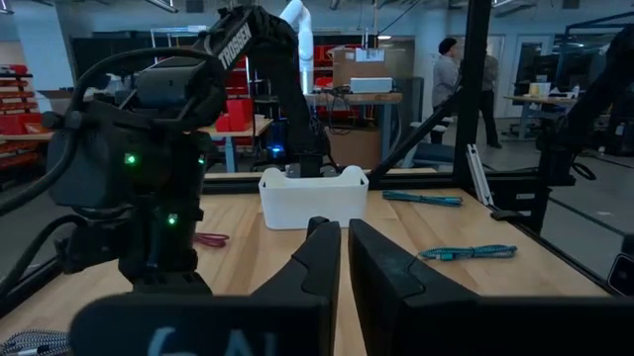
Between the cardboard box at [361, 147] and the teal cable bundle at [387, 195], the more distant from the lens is the cardboard box.
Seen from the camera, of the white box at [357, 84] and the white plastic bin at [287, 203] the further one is the white box.
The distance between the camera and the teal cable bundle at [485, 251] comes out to 48.1 centimetres.
